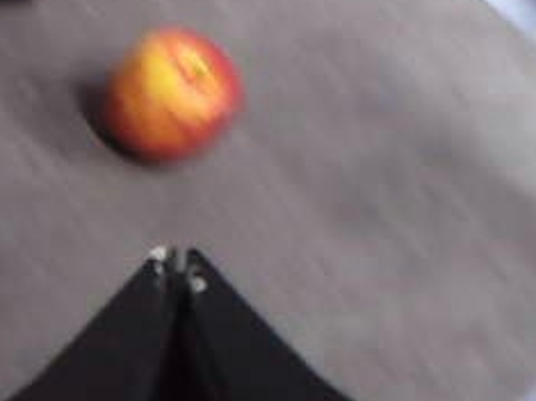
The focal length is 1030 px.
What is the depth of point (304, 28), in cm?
80.1
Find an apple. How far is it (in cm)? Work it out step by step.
Position in the image: (172, 99)
Edge pixels: (129, 149), (213, 44)
Span in pixels = sqrt((213 - 129)^2 + (149 - 44)^2) = 134 px
Actual span: about 7.5 cm
Depth = focal length * actual span / span in pixels = 1030 * 7.5 / 134 = 57.6 cm
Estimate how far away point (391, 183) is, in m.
0.69
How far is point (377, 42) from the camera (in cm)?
84.4
